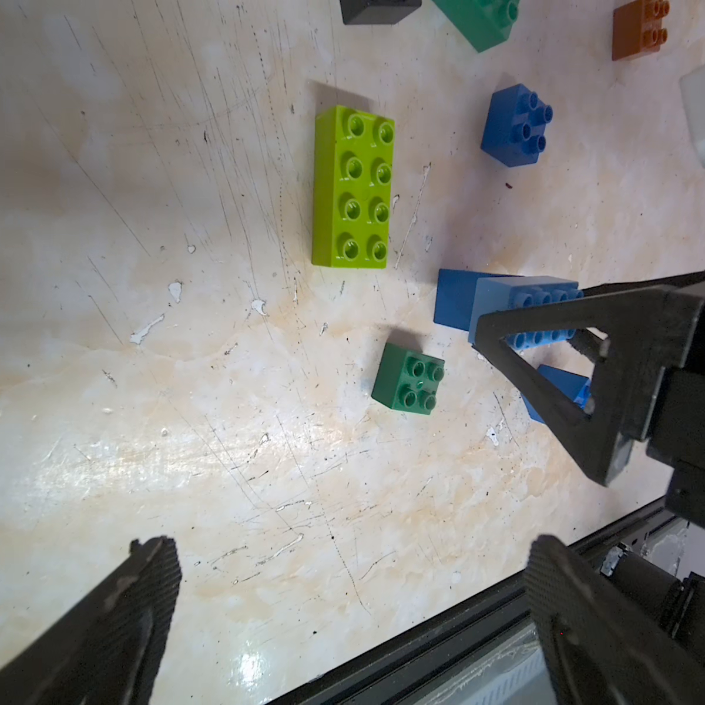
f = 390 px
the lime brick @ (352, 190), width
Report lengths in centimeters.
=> 3.6
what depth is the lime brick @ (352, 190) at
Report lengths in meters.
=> 0.175
